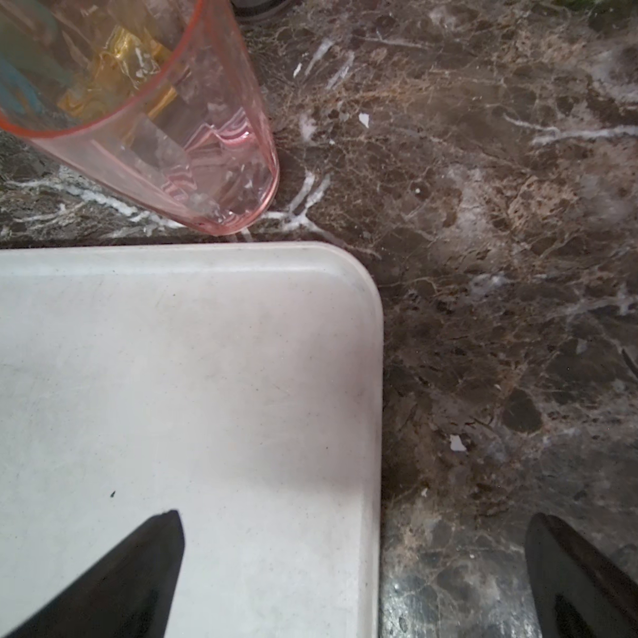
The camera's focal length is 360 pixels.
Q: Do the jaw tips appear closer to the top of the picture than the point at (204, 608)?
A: yes
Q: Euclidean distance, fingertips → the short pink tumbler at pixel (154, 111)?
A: 4.9 inches
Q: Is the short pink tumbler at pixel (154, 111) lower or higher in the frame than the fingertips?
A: higher
